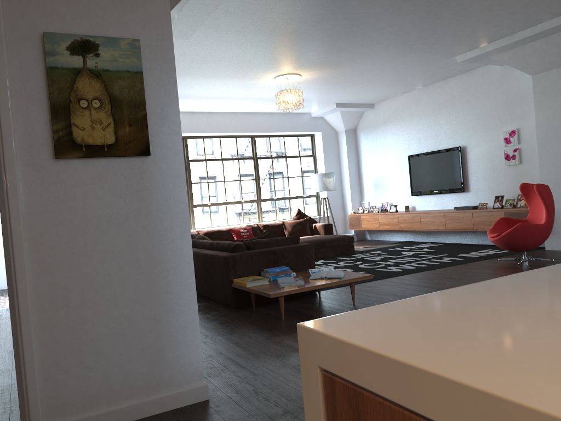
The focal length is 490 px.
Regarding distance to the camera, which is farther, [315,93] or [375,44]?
[315,93]

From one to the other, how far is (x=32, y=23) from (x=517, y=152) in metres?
7.27

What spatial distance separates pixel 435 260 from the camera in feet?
23.0

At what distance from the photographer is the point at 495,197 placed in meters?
7.88

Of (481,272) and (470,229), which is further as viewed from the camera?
(470,229)

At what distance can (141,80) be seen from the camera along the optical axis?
2507mm

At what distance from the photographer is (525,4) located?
5.43 m

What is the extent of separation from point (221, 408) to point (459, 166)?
23.9 feet

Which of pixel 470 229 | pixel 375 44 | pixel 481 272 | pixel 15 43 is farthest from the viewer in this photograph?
pixel 470 229

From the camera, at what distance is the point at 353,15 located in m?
5.28

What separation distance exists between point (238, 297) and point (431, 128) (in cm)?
595

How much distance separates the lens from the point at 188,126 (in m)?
9.67

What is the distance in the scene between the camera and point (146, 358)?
8.24 ft

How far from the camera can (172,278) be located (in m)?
2.59

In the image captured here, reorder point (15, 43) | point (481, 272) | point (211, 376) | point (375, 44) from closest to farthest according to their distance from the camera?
point (15, 43) < point (211, 376) < point (481, 272) < point (375, 44)

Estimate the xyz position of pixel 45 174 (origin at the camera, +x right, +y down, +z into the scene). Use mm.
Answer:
(-1119, -173, 2311)

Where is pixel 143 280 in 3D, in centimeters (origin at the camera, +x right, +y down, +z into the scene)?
(-71, 36, 252)

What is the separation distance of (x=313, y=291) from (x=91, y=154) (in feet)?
11.2

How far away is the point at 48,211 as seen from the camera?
231cm

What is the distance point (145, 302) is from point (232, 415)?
2.36 feet

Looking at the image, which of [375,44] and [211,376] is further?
[375,44]

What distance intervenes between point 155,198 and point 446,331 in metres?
2.15

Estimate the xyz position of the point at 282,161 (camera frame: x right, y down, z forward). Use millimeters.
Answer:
(44, -1115, 11053)
